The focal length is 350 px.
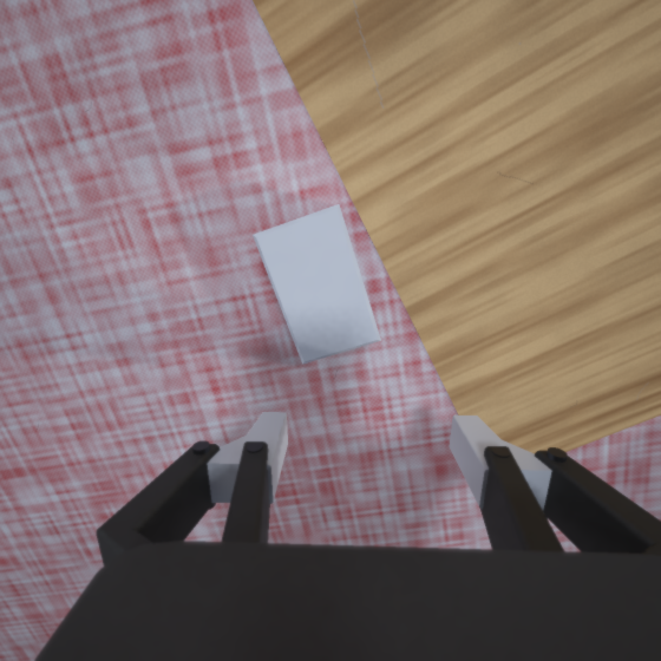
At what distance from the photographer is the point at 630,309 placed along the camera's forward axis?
0.484 ft

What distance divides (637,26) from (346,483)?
0.216 metres

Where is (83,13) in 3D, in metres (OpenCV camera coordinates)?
(-0.087, -0.112, 0.123)

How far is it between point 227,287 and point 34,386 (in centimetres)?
11.1

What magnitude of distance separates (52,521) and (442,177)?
26.7 centimetres

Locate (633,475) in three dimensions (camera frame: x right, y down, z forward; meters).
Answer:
(0.151, 0.072, 0.174)

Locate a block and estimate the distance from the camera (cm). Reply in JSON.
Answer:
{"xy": [318, 285], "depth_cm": 12.1}

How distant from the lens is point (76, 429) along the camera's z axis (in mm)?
176

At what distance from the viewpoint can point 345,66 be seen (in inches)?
4.89

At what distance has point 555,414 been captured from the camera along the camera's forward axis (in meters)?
0.164

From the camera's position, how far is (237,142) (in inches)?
5.26

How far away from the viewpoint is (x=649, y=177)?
13.2 centimetres

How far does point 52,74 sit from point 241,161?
7.4 cm

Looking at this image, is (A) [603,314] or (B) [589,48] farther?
(A) [603,314]

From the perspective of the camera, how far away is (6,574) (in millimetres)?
210

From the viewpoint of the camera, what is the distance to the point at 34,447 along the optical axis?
0.181 meters

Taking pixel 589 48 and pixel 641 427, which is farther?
pixel 641 427

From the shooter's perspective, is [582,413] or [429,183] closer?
[429,183]
